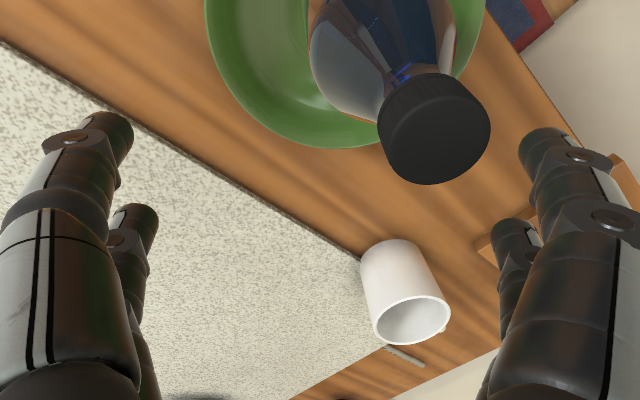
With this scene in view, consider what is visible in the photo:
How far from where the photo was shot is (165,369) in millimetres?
605

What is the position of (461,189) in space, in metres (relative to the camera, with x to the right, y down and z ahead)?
(0.162, -0.012, 0.414)

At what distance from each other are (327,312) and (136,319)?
0.451 meters

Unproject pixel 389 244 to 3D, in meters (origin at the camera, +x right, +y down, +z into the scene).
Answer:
(0.086, 0.055, 0.447)

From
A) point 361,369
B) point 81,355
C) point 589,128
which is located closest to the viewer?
point 81,355

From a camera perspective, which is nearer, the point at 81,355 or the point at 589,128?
the point at 81,355

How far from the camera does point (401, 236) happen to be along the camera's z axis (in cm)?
45.7

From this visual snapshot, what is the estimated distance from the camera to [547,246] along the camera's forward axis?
2.84 inches

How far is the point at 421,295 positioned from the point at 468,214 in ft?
0.413

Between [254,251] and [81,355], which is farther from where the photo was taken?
[254,251]

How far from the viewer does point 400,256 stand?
0.429m

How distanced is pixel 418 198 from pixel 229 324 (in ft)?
1.080

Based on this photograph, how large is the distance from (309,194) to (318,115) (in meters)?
0.110

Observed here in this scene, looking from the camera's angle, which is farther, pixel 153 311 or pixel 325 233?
pixel 153 311

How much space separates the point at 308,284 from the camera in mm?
486

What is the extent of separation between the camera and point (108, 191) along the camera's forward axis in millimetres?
93

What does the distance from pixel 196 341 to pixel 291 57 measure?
0.454 meters

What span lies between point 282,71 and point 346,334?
427 mm

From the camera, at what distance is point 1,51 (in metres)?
0.278

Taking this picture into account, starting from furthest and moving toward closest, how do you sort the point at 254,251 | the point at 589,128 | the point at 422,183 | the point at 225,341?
the point at 589,128 > the point at 225,341 > the point at 254,251 > the point at 422,183

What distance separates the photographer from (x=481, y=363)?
0.721 meters

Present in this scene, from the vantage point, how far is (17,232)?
0.065m

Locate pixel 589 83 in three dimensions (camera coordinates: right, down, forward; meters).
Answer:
(0.636, -0.275, 0.855)
